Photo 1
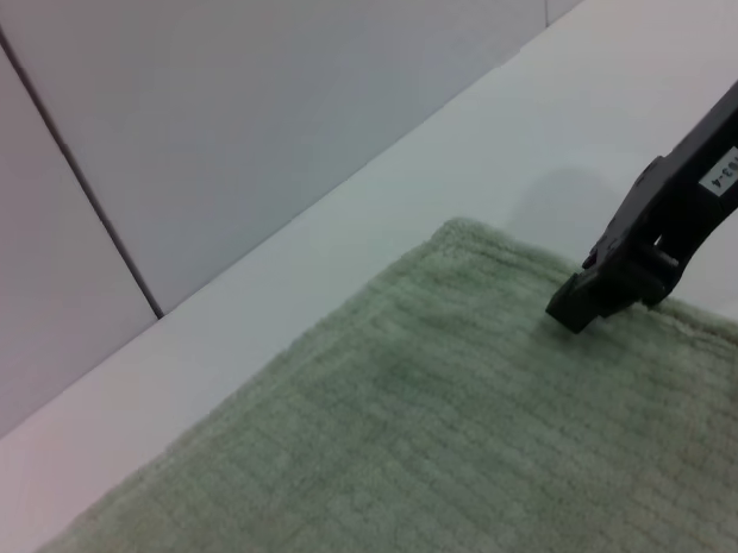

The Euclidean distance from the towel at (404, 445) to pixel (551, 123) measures 27.8 cm.
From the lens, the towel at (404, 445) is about 32.2 cm away.
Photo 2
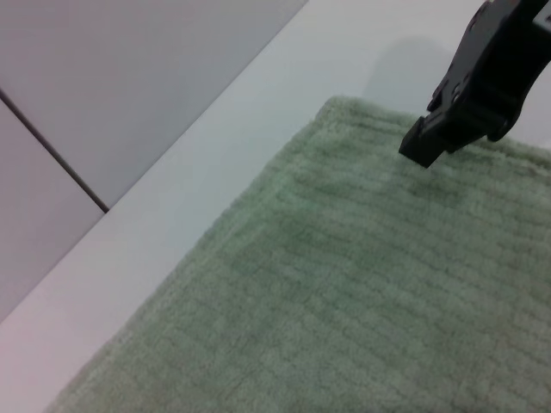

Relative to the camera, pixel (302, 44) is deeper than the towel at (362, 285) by 16.2 cm.
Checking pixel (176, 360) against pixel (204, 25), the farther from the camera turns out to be pixel (204, 25).
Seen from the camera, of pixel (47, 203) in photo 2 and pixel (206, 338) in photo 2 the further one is pixel (47, 203) in photo 2.
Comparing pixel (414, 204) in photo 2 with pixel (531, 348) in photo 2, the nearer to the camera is pixel (531, 348) in photo 2.
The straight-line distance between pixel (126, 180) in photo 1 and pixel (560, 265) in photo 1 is 23.4 cm.
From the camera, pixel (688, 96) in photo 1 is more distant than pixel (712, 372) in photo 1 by 16.8 cm.
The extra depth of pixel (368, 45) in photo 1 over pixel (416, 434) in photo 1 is 14.5 cm.
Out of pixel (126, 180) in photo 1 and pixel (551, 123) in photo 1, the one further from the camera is pixel (551, 123) in photo 1.
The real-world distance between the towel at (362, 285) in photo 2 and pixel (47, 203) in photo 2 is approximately 21.5 cm.
